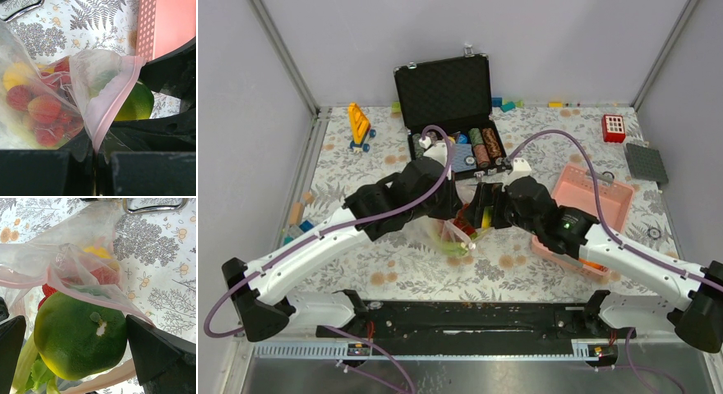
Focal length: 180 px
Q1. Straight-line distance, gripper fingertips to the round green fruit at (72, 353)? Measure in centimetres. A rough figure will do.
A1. Around 4 centimetres, I'd say.

